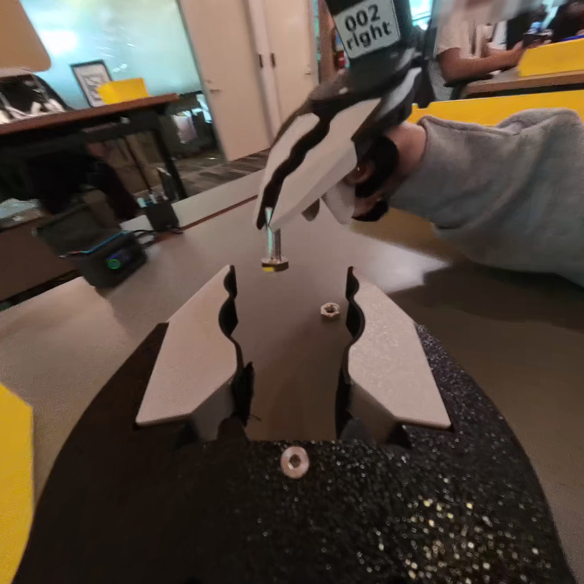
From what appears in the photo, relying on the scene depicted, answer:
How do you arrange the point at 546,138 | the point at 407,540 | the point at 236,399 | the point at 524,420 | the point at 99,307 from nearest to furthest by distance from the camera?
the point at 407,540 < the point at 236,399 < the point at 524,420 < the point at 546,138 < the point at 99,307

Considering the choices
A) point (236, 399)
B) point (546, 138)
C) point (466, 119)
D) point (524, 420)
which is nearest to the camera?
point (236, 399)

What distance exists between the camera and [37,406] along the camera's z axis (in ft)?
0.665

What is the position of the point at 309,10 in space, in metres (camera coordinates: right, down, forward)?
(0.268, -4.387, 3.822)

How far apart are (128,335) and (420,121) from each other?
1.103ft

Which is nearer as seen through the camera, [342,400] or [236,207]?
[342,400]

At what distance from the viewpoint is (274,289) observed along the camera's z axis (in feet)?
0.906

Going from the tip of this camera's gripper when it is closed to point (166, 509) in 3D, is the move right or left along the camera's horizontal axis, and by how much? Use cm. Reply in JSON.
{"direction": "left", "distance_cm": 2.3}

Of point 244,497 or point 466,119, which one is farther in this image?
point 466,119

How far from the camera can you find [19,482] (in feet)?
0.485

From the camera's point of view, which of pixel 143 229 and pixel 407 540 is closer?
pixel 407 540

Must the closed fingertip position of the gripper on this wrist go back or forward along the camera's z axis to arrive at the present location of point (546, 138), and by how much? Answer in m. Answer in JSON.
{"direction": "forward", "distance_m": 0.021}

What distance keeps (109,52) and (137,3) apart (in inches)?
23.70

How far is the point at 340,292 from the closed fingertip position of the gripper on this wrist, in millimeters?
116

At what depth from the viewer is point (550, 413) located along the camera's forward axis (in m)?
0.147

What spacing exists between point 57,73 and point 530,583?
4.053 m

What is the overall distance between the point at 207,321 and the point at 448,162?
0.214m

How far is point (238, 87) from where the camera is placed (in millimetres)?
3598

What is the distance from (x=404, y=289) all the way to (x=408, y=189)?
93 mm

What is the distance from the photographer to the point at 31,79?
1343mm

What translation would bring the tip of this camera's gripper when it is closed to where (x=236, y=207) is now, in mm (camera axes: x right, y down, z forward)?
(-110, -153, 337)

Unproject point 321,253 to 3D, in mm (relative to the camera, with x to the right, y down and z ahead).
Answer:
(38, -49, 317)

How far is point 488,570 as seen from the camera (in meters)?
0.038

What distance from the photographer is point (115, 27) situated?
2604 millimetres

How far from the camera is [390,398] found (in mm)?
66

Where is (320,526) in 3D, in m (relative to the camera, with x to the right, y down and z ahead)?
(0.005, 0.040, 0.042)

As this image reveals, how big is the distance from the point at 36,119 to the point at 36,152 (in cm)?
14.0
